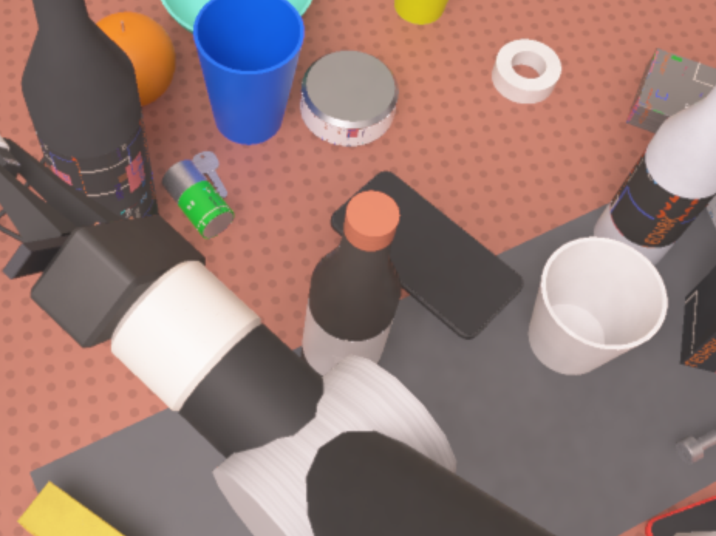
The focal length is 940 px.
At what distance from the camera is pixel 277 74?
736mm

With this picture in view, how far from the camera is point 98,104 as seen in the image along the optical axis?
593 millimetres

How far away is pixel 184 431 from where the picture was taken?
0.701 meters

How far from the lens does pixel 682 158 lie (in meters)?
0.680

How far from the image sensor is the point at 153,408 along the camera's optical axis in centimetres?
70.7

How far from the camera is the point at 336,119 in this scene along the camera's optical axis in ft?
2.644

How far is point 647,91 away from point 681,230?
0.166 metres

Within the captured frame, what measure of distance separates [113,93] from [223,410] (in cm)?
28.3

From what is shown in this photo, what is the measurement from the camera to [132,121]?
24.81 inches

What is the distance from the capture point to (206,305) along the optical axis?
40.8 centimetres

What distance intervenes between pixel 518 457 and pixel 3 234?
1.485 ft

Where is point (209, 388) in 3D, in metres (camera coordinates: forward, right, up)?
(0.400, -0.064, -0.052)

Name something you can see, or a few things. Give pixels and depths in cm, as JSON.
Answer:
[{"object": "bottle", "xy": [354, 288], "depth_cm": 58.1}]

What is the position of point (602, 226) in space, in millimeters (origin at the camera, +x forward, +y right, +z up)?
(799, 200, 34)

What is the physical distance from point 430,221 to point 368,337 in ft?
0.664
